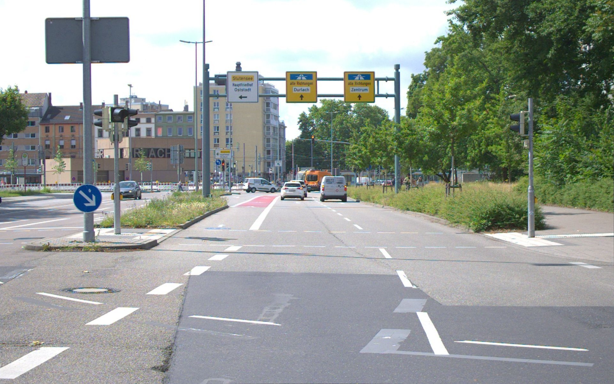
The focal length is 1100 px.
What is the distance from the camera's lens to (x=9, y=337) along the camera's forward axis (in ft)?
32.8

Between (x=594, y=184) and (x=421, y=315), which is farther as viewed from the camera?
(x=594, y=184)

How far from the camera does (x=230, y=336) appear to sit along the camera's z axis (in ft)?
33.3

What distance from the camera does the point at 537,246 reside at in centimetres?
2398

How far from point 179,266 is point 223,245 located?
5946mm

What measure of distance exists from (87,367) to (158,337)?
1.49 m

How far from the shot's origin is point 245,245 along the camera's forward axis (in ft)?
78.2

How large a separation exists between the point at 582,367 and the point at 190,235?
18.7 m

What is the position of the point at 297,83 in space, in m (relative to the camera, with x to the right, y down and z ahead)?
(-0.55, -6.00, 61.12)

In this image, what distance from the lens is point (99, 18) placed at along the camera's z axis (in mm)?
22935

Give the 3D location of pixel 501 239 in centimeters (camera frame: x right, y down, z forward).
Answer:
(471, 113, 2658)

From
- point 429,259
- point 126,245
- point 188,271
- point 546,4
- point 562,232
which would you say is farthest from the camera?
point 546,4

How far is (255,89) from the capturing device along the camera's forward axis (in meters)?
60.9

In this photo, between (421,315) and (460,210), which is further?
(460,210)

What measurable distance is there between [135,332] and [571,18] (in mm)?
38335

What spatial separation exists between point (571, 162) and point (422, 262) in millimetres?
29932

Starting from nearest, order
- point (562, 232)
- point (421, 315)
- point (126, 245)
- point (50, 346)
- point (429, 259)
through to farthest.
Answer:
point (50, 346) → point (421, 315) → point (429, 259) → point (126, 245) → point (562, 232)

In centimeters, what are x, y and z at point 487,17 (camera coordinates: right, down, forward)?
(813, -781, 4946)

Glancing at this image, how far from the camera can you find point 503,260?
2048 centimetres

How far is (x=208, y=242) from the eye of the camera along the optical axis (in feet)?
80.6

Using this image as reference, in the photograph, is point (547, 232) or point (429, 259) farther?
point (547, 232)

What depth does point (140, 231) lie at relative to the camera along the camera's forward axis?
27455 millimetres

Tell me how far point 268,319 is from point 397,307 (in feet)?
6.50
